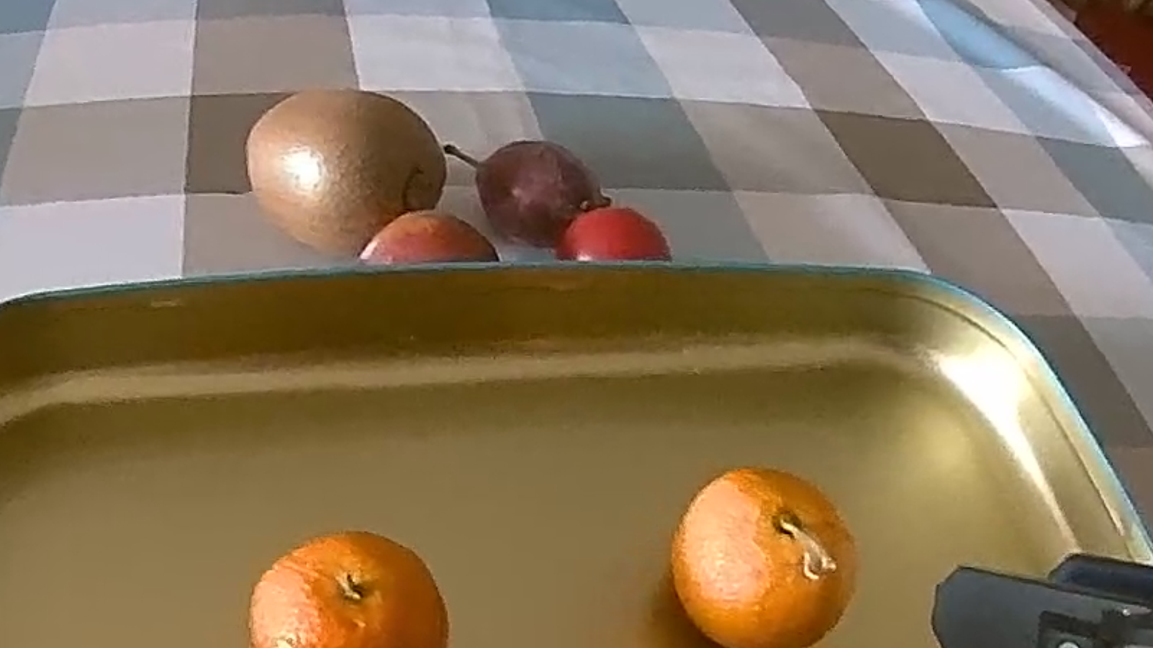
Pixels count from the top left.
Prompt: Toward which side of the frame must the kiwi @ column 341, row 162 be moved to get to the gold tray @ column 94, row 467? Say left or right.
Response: left

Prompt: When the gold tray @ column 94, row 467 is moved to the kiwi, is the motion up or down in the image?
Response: up

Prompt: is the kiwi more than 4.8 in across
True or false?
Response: false

